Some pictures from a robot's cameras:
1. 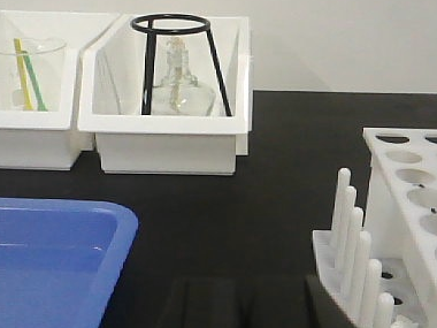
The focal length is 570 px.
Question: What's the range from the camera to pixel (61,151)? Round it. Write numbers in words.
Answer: fifty-four centimetres

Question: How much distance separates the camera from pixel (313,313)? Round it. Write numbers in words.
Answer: ten centimetres

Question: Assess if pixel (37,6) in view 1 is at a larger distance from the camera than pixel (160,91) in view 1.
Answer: yep

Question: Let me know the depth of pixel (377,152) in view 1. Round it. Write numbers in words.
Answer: thirty-seven centimetres

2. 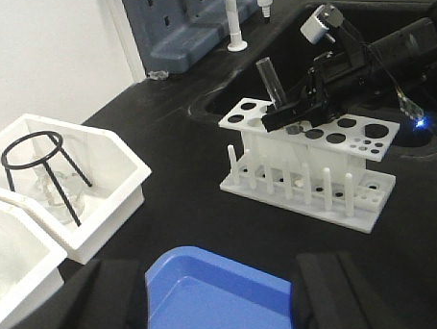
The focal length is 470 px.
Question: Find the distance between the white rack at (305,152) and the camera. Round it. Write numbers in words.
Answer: fifty-nine centimetres

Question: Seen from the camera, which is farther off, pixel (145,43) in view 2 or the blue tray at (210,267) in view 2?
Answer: pixel (145,43) in view 2

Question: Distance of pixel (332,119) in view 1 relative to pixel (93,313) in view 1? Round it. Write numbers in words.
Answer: forty-four centimetres

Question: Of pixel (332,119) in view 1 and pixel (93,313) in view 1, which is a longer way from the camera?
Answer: pixel (332,119) in view 1

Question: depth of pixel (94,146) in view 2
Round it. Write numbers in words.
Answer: sixty-seven centimetres

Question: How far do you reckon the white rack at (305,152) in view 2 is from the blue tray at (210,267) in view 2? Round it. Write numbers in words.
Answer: nineteen centimetres

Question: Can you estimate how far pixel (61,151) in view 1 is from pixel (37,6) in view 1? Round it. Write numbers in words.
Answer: thirty-one centimetres

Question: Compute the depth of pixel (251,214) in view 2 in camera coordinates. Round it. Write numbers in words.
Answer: sixty-three centimetres

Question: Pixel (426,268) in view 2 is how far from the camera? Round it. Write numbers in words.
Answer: fifty-two centimetres

